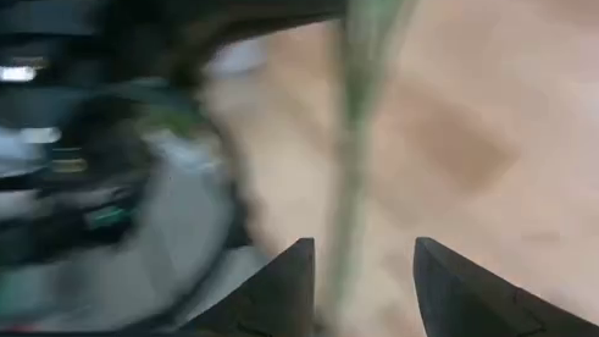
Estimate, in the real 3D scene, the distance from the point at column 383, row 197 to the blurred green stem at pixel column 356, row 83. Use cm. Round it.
~11 centimetres.

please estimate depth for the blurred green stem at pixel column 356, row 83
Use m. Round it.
~0.37 metres.

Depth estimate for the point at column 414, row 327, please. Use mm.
~300 millimetres.

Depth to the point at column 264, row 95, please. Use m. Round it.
~0.46 metres.

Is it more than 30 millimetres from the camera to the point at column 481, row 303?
Yes.

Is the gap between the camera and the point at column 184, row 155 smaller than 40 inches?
Yes.

